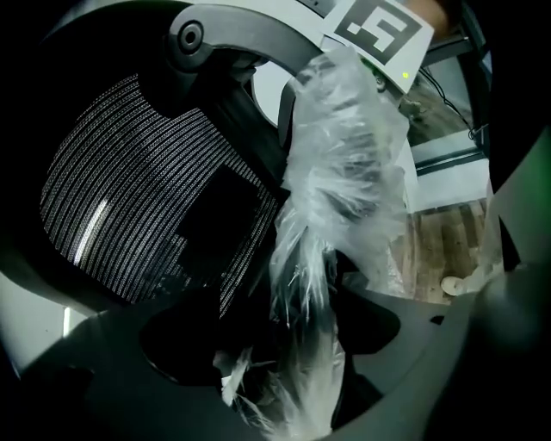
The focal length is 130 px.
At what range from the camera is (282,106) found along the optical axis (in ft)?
0.429
